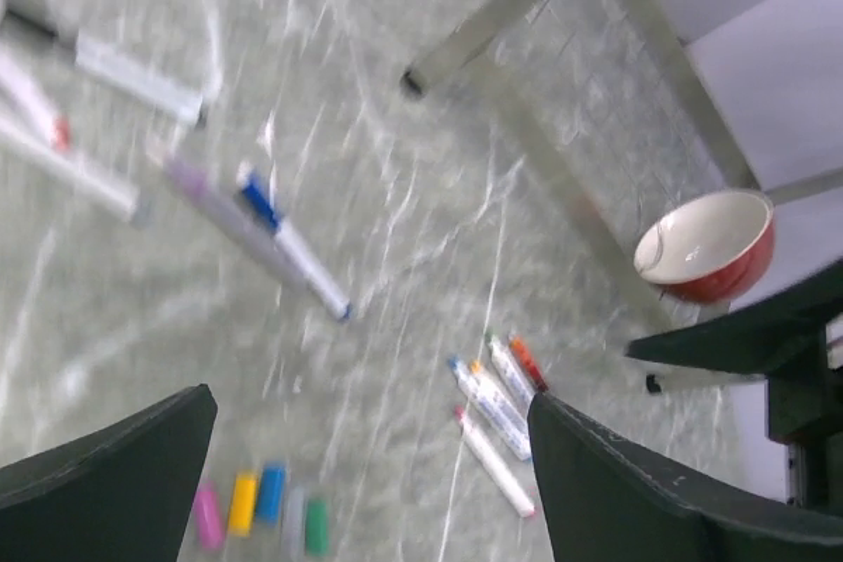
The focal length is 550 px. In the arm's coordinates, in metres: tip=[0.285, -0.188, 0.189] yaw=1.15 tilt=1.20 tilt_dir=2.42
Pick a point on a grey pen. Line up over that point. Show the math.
Grey pen: pixel (183, 173)
Going straight down, the gripper lands at: (169, 428)
Offset right in the picture ≈ -0.008 m, ignoring height (the point only appears right of the landing spot because of the viewpoint)
Offset up in the picture ≈ 0.144 m
Picture right, in the arm's axes = (cos(yaw), sin(yaw)) = (cos(1.15), sin(1.15)) = (0.408, 0.913)
Picture up, in the arm's axes = (-sin(yaw), cos(yaw)) = (-0.913, 0.408)
Move = offset right × picture right + offset up × picture up = -0.008 × (0.408, 0.913) + 0.144 × (-0.913, 0.408) = (-0.135, 0.051) m
Target = tip + move = (0.285, -0.188) + (-0.135, 0.051) = (0.150, -0.137) m
Distance to move = √((-0.135)² + 0.051²) = 0.144 m
Lined up already (within 0.02 m)? 0.144 ≥ 0.02, so no
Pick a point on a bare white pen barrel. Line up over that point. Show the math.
Bare white pen barrel: pixel (288, 239)
Going straight down, the gripper lands at: (169, 428)
Offset right in the picture ≈ 0.060 m
Offset up in the picture ≈ 0.121 m
Picture right, in the arm's axes = (cos(yaw), sin(yaw)) = (cos(1.15), sin(1.15)) = (0.408, 0.913)
Picture up, in the arm's axes = (-sin(yaw), cos(yaw)) = (-0.913, 0.408)
Move = offset right × picture right + offset up × picture up = 0.060 × (0.408, 0.913) + 0.121 × (-0.913, 0.408) = (-0.086, 0.104) m
Target = tip + move = (0.285, -0.188) + (-0.086, 0.104) = (0.199, -0.084) m
Distance to move = √((-0.086)² + 0.104²) = 0.135 m
Lined up already (within 0.02 m)? 0.135 ≥ 0.02, so no
